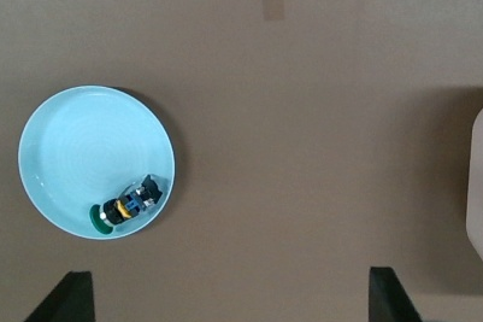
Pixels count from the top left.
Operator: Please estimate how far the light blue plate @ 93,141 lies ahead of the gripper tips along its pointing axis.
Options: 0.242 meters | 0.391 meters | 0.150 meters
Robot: 0.391 meters
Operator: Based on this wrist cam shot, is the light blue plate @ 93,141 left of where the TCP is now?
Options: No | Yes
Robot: Yes
